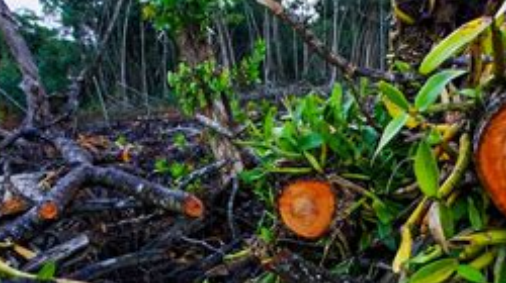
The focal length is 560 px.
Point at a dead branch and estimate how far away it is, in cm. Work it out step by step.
Position in the image: (326, 49)
Endpoints: (258, 1), (405, 81)
Size in the image = √((405 − 258)² + (81 − 1)²) = 167 px
True size ≈ 40.2 cm
Distance = focal length × true size ÷ size in the image = 560 × 40.2 ÷ 167 = 134.8 cm
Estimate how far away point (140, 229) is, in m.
1.878
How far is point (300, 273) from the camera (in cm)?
113.3
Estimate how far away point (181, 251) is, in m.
1.782
